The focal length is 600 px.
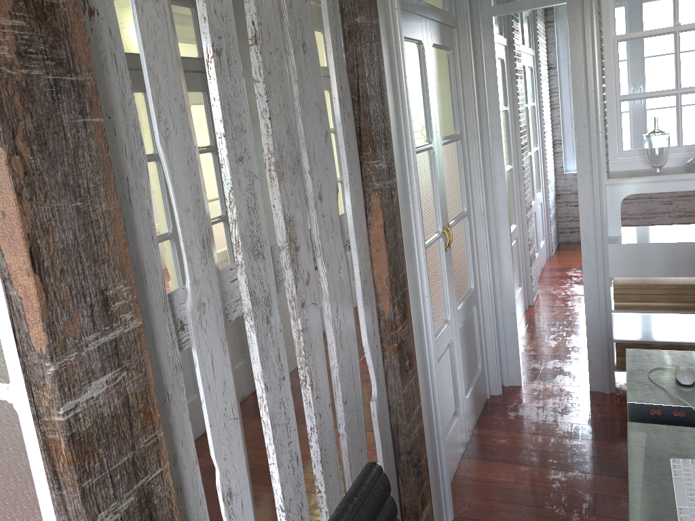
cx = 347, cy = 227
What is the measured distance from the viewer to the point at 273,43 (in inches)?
58.6

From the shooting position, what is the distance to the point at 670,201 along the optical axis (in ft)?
21.1

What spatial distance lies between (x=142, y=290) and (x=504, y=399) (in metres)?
2.86

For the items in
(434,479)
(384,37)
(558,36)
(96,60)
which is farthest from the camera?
(558,36)

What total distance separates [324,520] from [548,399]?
6.99ft

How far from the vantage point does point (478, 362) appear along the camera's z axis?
3.38m

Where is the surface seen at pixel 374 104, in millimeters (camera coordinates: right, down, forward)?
(88, -399, 1962)

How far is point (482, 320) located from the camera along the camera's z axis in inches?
134

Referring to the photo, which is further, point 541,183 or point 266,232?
point 541,183

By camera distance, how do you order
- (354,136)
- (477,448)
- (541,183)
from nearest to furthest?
(354,136) < (477,448) < (541,183)

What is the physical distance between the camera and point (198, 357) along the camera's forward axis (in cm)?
118

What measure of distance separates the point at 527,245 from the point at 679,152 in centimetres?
172

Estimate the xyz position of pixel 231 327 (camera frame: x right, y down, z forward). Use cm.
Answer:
(-74, 64, 382)

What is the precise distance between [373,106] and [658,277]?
81.8 inches

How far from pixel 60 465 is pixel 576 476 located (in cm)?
243

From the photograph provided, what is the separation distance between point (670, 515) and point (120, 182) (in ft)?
4.41

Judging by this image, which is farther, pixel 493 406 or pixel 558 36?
pixel 558 36

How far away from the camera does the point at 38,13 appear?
2.75 feet

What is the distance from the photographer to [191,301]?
1.17 metres

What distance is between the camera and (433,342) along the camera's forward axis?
2.36 meters

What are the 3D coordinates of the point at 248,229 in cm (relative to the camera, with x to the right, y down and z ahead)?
(-22, 1, 136)

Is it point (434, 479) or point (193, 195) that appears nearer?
point (193, 195)

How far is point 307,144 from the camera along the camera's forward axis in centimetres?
163
